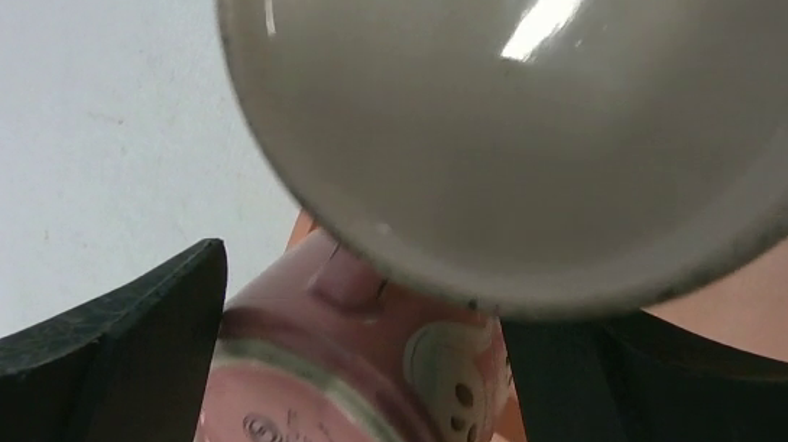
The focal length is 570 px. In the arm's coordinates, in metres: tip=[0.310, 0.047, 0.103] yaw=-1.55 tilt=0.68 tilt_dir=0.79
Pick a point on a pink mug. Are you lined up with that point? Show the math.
Pink mug: at (357, 389)
Going straight down, the gripper lands at: (361, 253)
Gap right in the picture ≈ 0.019 m
Gap up in the picture ≈ -0.009 m
Picture right, in the arm's axes = (cos(yaw), sin(yaw)) = (cos(-1.55), sin(-1.55)) = (0.021, -1.000)
Picture up, in the arm's axes = (-sin(yaw), cos(yaw)) = (1.000, 0.021)
Move = gap right * picture right + gap up * picture up = 0.019 * (0.021, -1.000) + (-0.009) * (1.000, 0.021) = (-0.009, -0.019) m
Goal = tip + move = (0.310, 0.047) + (-0.009, -0.019) = (0.301, 0.028) m
Distance to move = sqrt((-0.009)^2 + (-0.019)^2) = 0.021 m
Lined up (within 0.02 m)? 0.021 >= 0.02, so no
